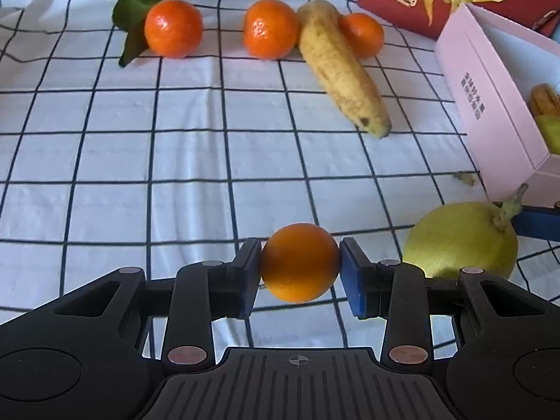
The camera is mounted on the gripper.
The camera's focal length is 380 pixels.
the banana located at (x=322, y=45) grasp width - 32 millimetres
